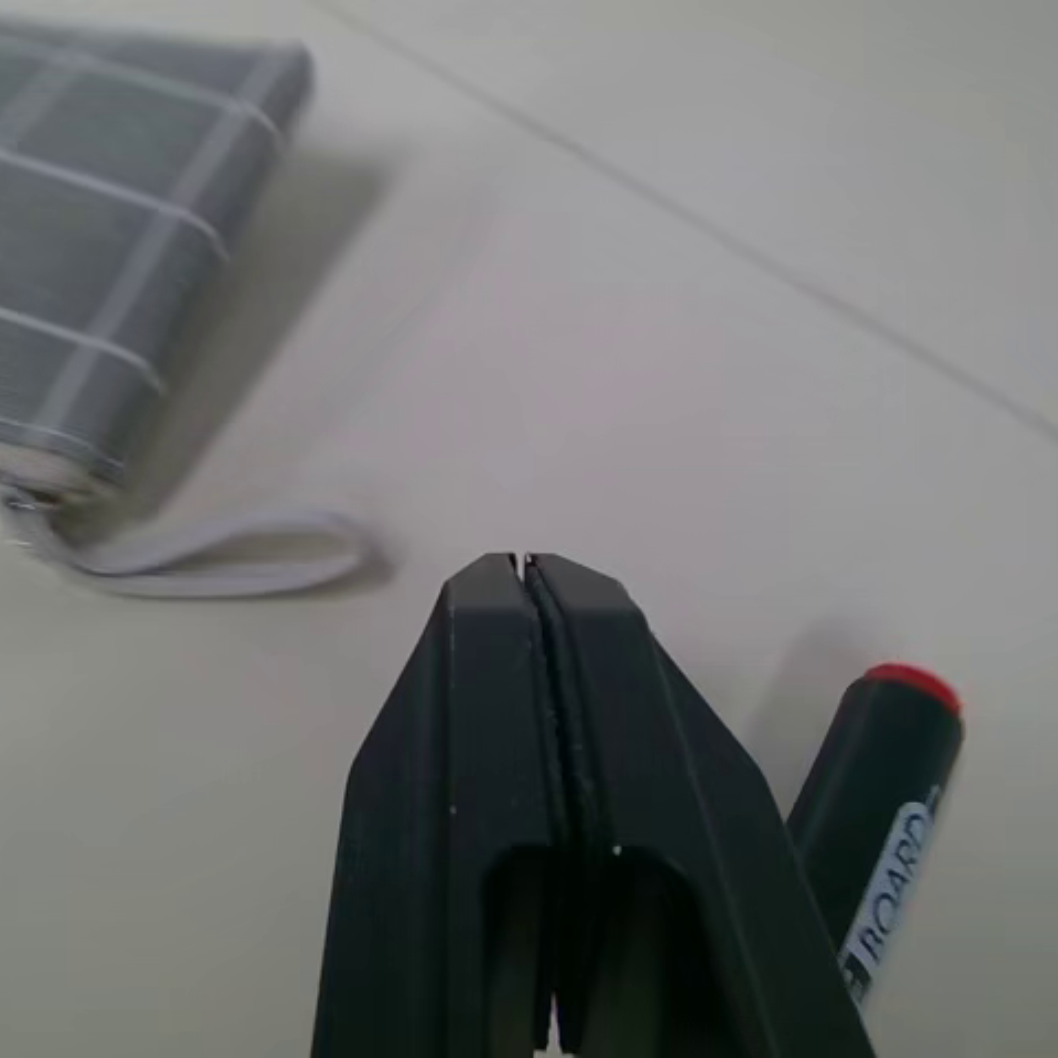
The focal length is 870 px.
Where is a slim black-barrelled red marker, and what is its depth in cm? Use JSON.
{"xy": [882, 827], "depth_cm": 13.4}
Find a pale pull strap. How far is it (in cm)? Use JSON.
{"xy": [210, 554], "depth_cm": 16.1}
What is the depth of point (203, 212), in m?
0.18
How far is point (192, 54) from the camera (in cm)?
20.6
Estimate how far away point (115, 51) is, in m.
0.20
